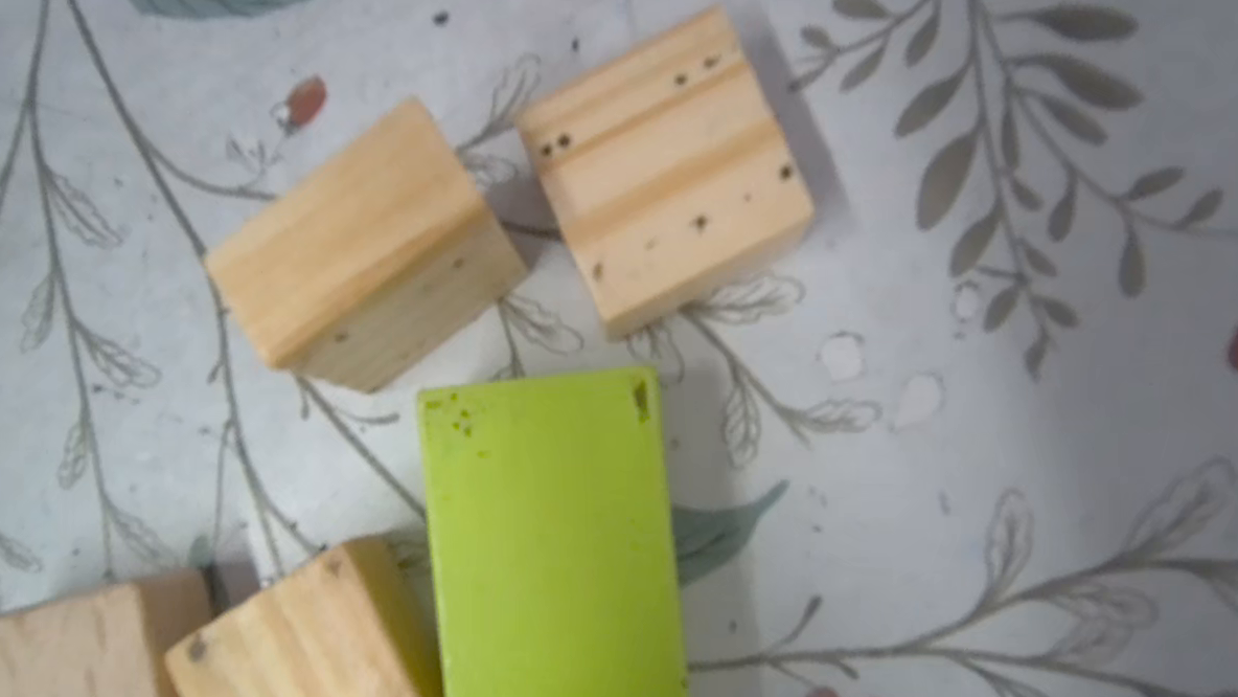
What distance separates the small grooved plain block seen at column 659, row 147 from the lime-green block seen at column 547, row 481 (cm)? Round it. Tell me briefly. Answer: Looks like 4 centimeters.
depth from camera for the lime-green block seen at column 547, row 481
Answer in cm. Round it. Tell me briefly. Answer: Around 8 centimeters.
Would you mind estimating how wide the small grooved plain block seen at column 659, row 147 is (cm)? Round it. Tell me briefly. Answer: About 3 centimeters, judging by the image.
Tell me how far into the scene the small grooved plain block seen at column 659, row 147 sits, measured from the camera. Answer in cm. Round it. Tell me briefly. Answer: Roughly 9 centimeters from the viewpoint.
